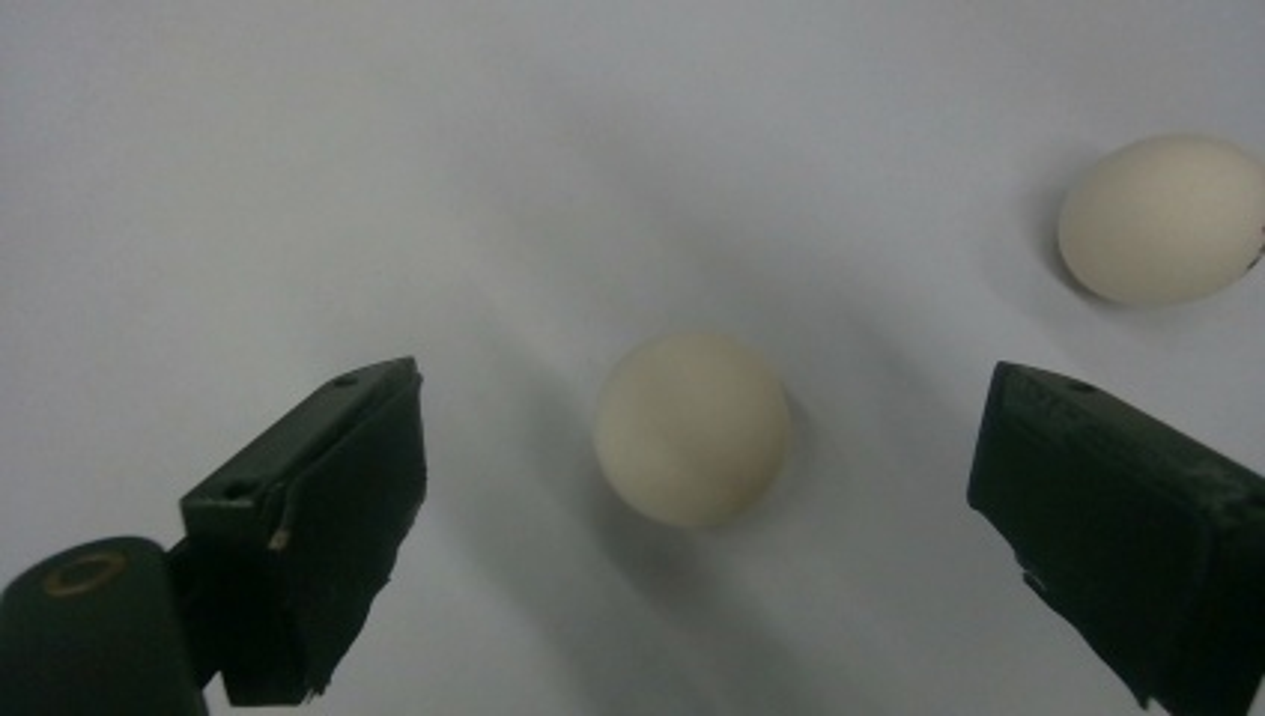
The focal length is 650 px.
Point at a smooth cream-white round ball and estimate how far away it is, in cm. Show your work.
Position in the image: (690, 434)
Edges: (595, 429), (789, 429)
Apparent span = 789 - 595 = 194 px
Real span ≈ 3.8 cm
Depth = focal length · real span / apparent span = 650 · 3.8 / 194 = 12.7 cm
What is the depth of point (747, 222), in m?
0.172
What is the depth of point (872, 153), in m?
0.180
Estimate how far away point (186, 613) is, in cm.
6.1
